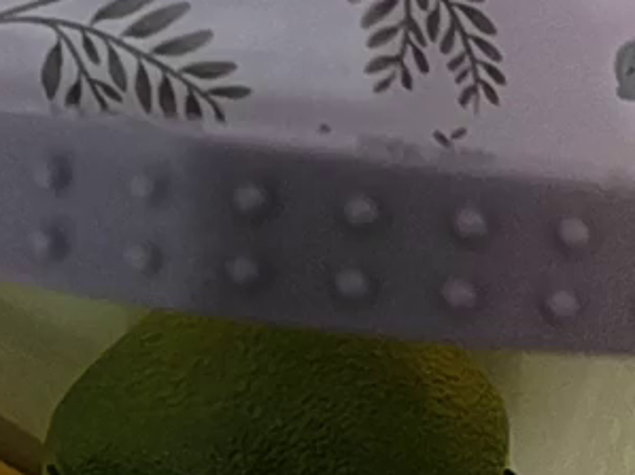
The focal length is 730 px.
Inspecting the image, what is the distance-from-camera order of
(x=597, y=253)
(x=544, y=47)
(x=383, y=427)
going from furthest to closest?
(x=544, y=47)
(x=383, y=427)
(x=597, y=253)

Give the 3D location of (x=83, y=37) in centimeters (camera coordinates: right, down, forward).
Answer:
(-4.2, -3.5, 12.1)

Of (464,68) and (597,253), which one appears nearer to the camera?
(597,253)

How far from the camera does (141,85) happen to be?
12.3 cm

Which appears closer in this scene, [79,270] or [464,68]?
[79,270]

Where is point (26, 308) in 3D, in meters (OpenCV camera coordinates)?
(-0.056, 0.015, 0.133)

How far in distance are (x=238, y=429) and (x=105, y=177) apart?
47 mm

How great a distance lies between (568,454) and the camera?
133 mm

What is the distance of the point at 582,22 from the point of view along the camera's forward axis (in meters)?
0.115

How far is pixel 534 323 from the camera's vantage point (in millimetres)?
44

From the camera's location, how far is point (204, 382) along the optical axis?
0.274 ft

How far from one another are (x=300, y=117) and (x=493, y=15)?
0.123 ft

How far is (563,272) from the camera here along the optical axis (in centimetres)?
4.3

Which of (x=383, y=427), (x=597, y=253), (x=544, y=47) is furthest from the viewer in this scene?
(x=544, y=47)

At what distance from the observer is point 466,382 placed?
0.089 metres

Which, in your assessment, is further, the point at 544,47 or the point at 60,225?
the point at 544,47

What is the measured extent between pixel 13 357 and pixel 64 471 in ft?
0.190

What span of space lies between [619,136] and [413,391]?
2.56 inches

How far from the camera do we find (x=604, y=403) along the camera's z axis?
130 millimetres

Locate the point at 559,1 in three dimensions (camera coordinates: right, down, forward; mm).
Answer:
(42, -39, 114)

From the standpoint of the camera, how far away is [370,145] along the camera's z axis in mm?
123

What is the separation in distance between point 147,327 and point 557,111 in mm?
77

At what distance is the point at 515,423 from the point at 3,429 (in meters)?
0.104
